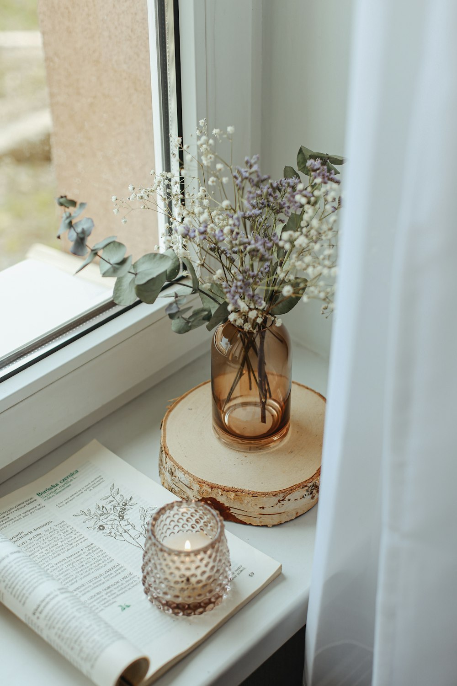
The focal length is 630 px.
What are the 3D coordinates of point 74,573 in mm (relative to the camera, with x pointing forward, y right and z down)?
(810, -197, 293)

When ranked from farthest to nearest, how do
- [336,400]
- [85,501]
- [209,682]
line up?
[85,501] > [209,682] > [336,400]

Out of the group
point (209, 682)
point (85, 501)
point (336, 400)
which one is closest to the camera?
point (336, 400)

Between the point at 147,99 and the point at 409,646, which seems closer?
the point at 409,646

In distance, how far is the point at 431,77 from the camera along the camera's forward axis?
0.47 meters

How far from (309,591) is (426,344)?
0.42 meters

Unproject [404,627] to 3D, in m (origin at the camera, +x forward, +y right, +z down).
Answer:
(0.66, 0.18, 0.29)

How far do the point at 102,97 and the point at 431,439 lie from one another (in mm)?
772

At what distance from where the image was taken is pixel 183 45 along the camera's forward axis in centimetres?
95

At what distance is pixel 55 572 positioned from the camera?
808 mm

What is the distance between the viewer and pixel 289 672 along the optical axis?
1.00 meters

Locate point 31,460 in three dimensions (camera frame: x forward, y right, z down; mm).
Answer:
(994, -308, 184)

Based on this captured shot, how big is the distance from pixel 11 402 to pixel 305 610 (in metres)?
0.49

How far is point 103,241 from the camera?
0.81 m

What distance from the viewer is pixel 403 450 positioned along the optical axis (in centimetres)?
58

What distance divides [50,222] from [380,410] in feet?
2.24

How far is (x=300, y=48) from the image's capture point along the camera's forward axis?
99cm

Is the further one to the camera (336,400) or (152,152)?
(152,152)

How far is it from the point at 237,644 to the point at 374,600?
0.58 ft

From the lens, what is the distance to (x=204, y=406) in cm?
101

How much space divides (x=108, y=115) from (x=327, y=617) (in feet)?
2.70

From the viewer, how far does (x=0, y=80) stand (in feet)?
2.98
